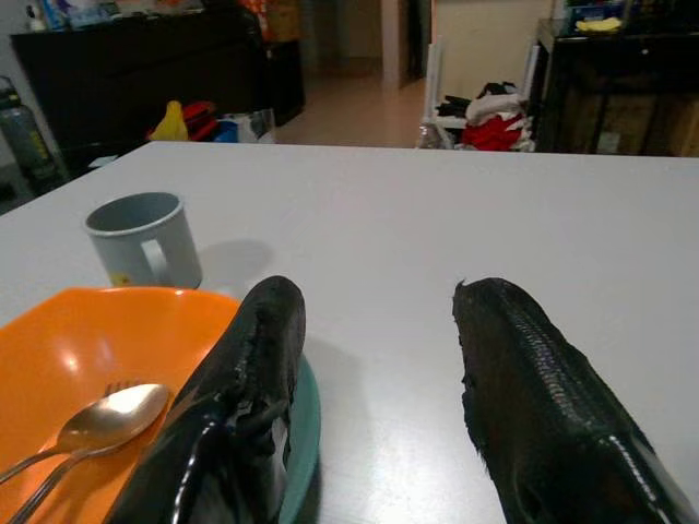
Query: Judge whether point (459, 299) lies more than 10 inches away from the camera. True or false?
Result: False
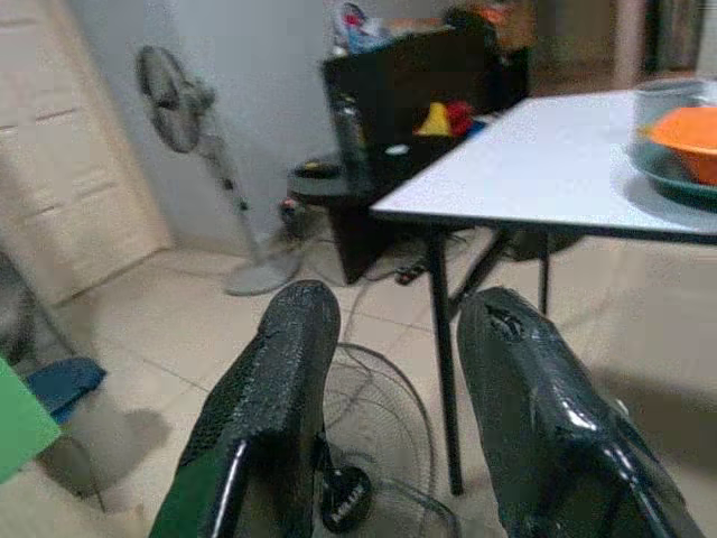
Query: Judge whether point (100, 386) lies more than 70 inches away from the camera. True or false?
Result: False
